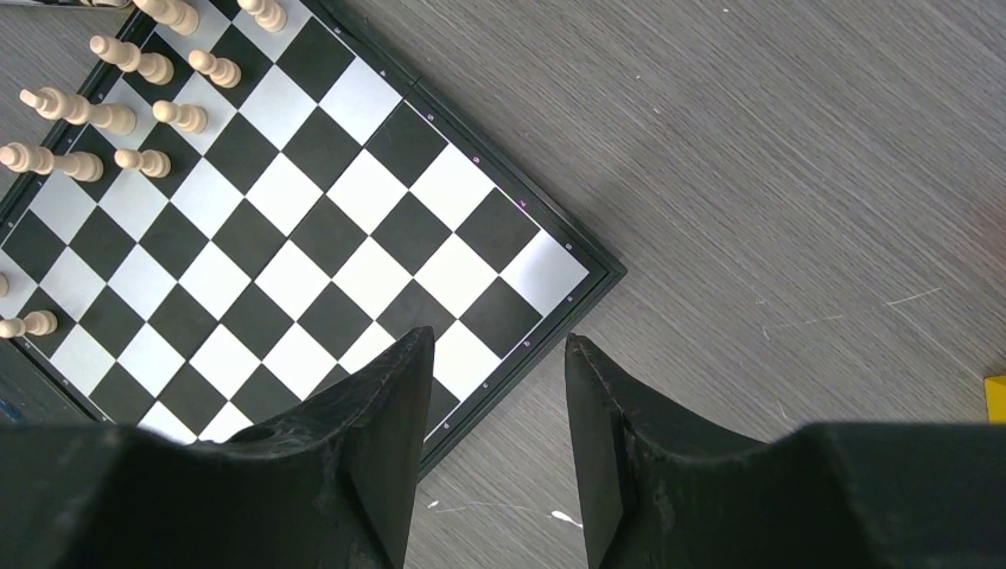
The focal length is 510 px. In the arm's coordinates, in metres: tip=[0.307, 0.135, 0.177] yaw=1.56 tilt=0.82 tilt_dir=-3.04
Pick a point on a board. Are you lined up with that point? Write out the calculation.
Board: at (341, 224)
Where the gripper would land, going straight down: (528, 298)
Error right in the image ≈ -0.110 m
Error up in the image ≈ 0.041 m
Image right, in the arm's axes = (cos(yaw), sin(yaw)) = (cos(1.56), sin(1.56)) = (0.011, 1.000)
Image up, in the arm's axes = (-sin(yaw), cos(yaw)) = (-1.000, 0.011)
Move = error right × image right + error up × image up = -0.110 × (0.011, 1.000) + 0.041 × (-1.000, 0.011) = (-0.042, -0.110) m
Target = tip + move = (0.307, 0.135) + (-0.042, -0.110) = (0.265, 0.025) m
Length of the move = √((-0.042)² + (-0.110)²) = 0.118 m
Lined up (within 0.02 m)? 0.118 ≥ 0.02, so no
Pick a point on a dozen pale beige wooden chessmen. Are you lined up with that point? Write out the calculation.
Dozen pale beige wooden chessmen: at (26, 159)
Where the gripper would land, going straight down: (528, 298)
Error right in the image ≈ -0.268 m
Error up in the image ≈ 0.073 m
Image right, in the arm's axes = (cos(yaw), sin(yaw)) = (cos(1.56), sin(1.56)) = (0.011, 1.000)
Image up, in the arm's axes = (-sin(yaw), cos(yaw)) = (-1.000, 0.011)
Move = error right × image right + error up × image up = -0.268 × (0.011, 1.000) + 0.073 × (-1.000, 0.011) = (-0.076, -0.267) m
Target = tip + move = (0.307, 0.135) + (-0.076, -0.267) = (0.231, -0.132) m
Length of the move = √((-0.076)² + (-0.267)²) = 0.278 m
Lined up (within 0.02 m)? 0.278 ≥ 0.02, so no
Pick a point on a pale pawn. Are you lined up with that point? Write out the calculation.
Pale pawn: at (218, 68)
Where the gripper would land, going straight down: (528, 298)
Error right in the image ≈ -0.174 m
Error up in the image ≈ 0.128 m
Image right, in the arm's axes = (cos(yaw), sin(yaw)) = (cos(1.56), sin(1.56)) = (0.011, 1.000)
Image up, in the arm's axes = (-sin(yaw), cos(yaw)) = (-1.000, 0.011)
Move = error right × image right + error up × image up = -0.174 × (0.011, 1.000) + 0.128 × (-1.000, 0.011) = (-0.130, -0.173) m
Target = tip + move = (0.307, 0.135) + (-0.130, -0.173) = (0.177, -0.038) m
Length of the move = √((-0.130)² + (-0.173)²) = 0.216 m
Lined up (within 0.02 m)? 0.216 ≥ 0.02, so no
